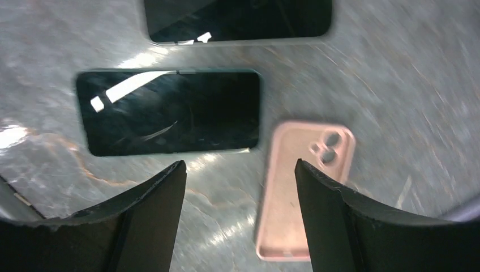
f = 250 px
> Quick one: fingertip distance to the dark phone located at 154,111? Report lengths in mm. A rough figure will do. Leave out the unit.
97
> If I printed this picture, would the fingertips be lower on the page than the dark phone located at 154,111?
yes
